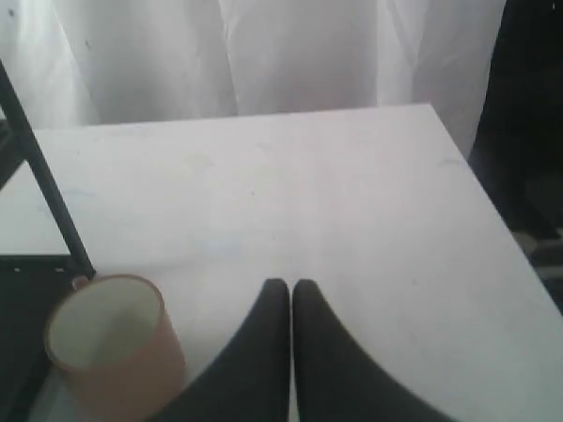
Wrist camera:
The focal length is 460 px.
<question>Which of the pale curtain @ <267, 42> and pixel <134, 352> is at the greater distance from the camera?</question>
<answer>the pale curtain @ <267, 42></answer>
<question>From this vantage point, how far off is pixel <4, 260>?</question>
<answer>about 19.4 in</answer>
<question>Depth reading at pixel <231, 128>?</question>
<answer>about 27.4 in</answer>
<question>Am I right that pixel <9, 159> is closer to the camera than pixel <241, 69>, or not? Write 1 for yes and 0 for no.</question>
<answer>1</answer>
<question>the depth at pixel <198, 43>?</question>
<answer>about 28.2 in</answer>
